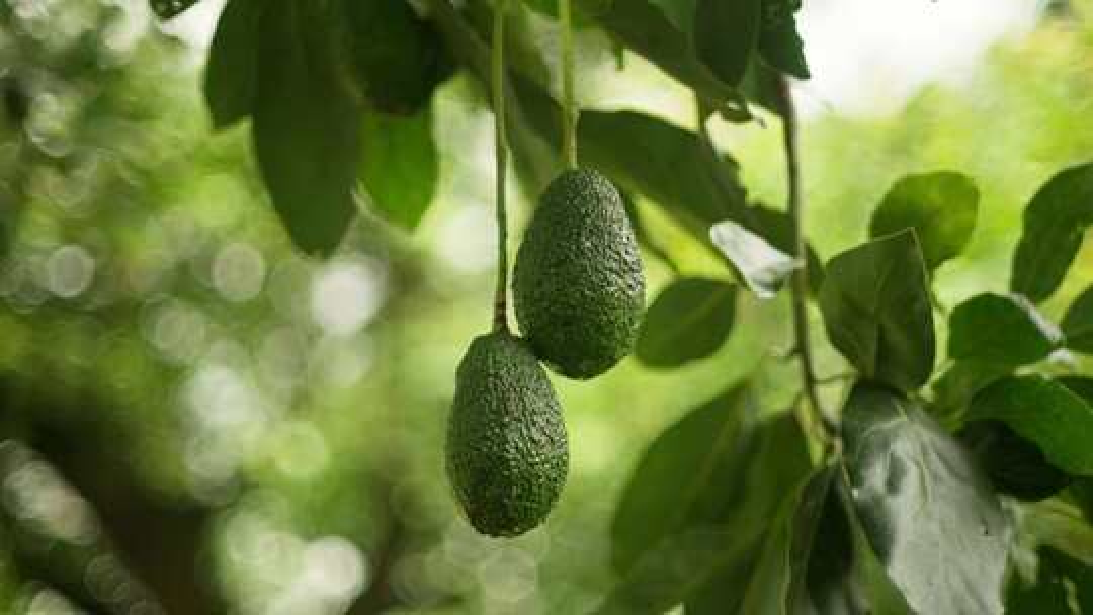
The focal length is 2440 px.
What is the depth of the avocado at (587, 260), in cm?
108.9
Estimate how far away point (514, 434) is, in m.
1.061
